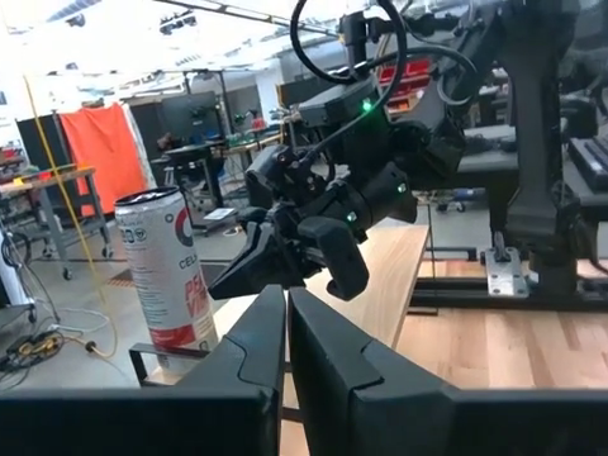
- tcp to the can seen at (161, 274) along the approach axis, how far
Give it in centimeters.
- ~19.8 centimeters
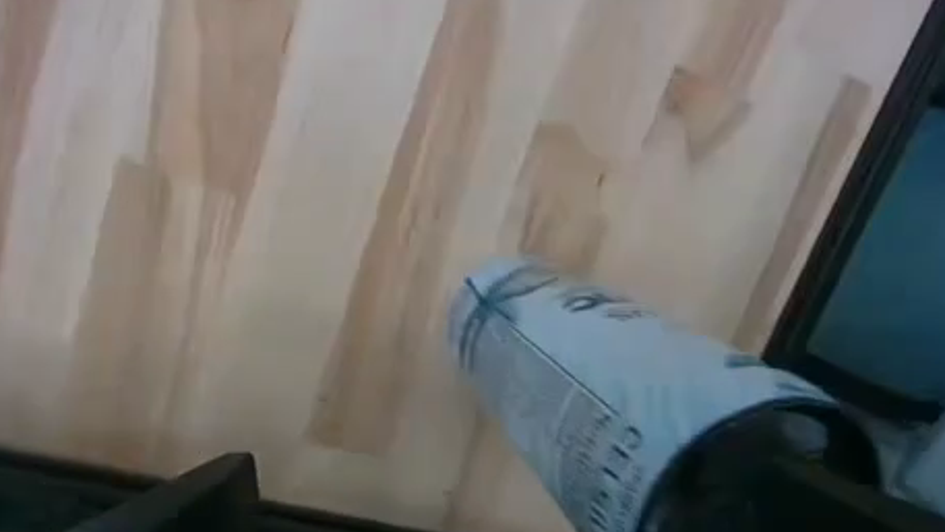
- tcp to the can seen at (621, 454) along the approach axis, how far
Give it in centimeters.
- ~2.4 centimeters
